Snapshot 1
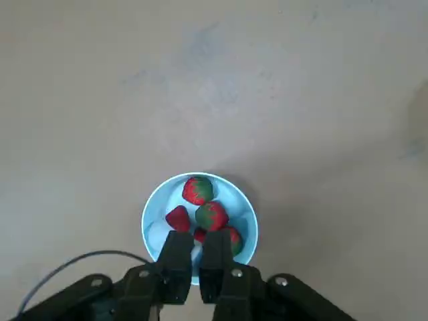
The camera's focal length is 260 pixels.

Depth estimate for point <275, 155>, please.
That's 29.5 cm.
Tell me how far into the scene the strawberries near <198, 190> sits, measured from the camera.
About 26.8 cm from the camera.
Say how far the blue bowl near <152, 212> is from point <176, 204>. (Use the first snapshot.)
Roughly 3.4 cm.
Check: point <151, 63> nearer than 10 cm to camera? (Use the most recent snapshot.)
no
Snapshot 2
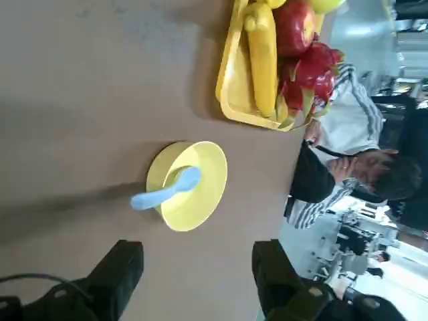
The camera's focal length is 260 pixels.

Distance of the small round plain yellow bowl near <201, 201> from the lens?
I'd say 37.4 cm.
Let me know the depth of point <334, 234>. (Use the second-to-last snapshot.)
29.7 cm or so.
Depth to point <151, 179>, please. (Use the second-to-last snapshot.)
Maybe 31.1 cm.
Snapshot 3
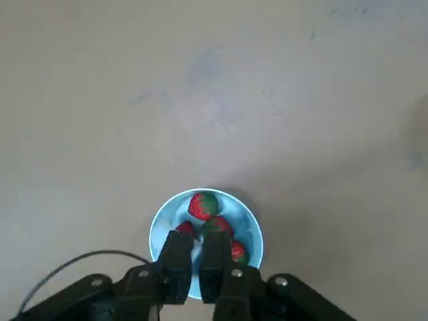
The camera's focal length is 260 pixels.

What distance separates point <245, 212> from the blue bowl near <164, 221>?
roughly 9.2 cm
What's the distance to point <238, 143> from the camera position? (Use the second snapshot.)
The camera is 45.9 cm from point <238, 143>.
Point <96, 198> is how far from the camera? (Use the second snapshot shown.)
It's roughly 27.7 cm from the lens.
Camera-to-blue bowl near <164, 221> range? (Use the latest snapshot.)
Roughly 29.0 cm.
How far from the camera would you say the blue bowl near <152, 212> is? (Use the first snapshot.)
Roughly 27.6 cm.
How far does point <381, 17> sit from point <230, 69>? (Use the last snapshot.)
The distance is about 17.5 cm.
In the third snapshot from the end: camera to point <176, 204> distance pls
Depth: 30.2 cm.
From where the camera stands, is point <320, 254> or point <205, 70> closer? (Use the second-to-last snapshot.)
Point <205, 70> is closer to the camera.
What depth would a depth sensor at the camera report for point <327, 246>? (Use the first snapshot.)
It's about 29.9 cm away.
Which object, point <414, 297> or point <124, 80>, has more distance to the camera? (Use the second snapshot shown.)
Point <414, 297> sits farther back.
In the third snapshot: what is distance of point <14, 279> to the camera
Estimated at 35.0 cm.
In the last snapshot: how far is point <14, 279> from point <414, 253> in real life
It comes to 50.4 cm.
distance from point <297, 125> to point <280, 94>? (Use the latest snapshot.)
Just about 4.0 cm.
